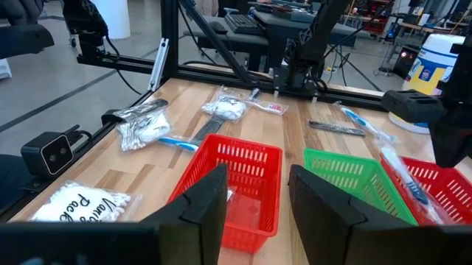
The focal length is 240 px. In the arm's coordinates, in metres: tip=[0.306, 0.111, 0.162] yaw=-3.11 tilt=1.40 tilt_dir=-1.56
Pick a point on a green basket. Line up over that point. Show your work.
Green basket: pixel (356, 174)
Spot straight below the gripper: below the image
Error right in the image ≈ 0.185 m
Error up in the image ≈ 0.192 m
Image right, in the arm's axes = (cos(yaw), sin(yaw)) = (cos(-3.11), sin(-3.11)) = (-1.000, -0.032)
Image up, in the arm's axes = (-sin(yaw), cos(yaw)) = (0.032, -1.000)
Move = error right × image right + error up × image up = 0.185 × (-1.000, -0.032) + 0.192 × (0.032, -1.000) = (-0.179, -0.198) m
New position = tip + move = (0.306, 0.111) + (-0.179, -0.198) = (0.127, -0.087) m
Length of the move = √((-0.179)² + (-0.198)²) = 0.267 m
Lined up before the move (within 0.02 m)? 0.267 ≥ 0.02, so no
